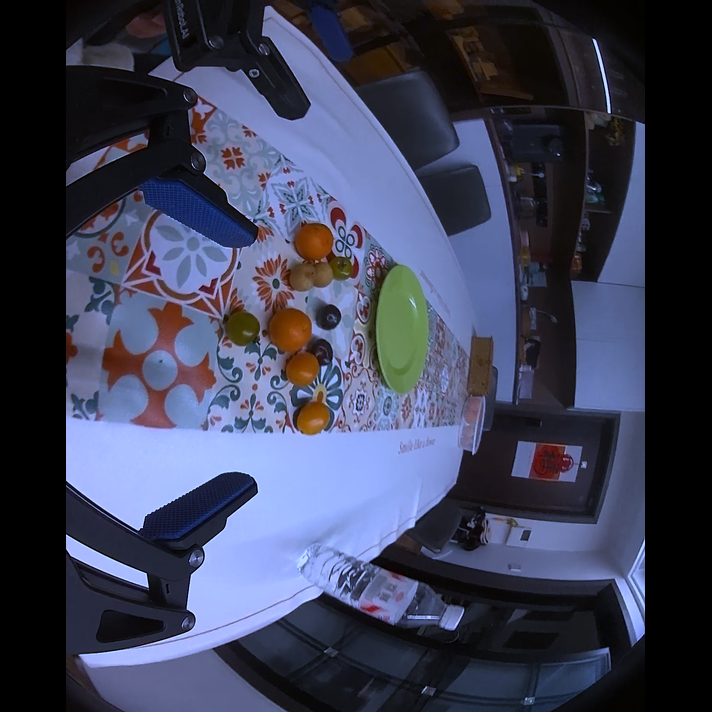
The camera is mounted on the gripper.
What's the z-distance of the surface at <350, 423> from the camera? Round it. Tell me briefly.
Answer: Close to 37 centimetres.
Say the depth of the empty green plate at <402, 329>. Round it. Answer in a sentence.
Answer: It's 48 centimetres away.
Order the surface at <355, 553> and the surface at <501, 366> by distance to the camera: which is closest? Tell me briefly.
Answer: The surface at <355, 553>, it seems.
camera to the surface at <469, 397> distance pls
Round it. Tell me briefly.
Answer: 111 centimetres.
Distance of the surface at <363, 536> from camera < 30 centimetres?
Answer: no
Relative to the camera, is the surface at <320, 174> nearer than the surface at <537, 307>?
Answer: yes
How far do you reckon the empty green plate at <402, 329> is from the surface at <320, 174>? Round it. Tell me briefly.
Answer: Around 29 centimetres.
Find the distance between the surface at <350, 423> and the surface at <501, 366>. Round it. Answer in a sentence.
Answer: I'd say 191 centimetres.
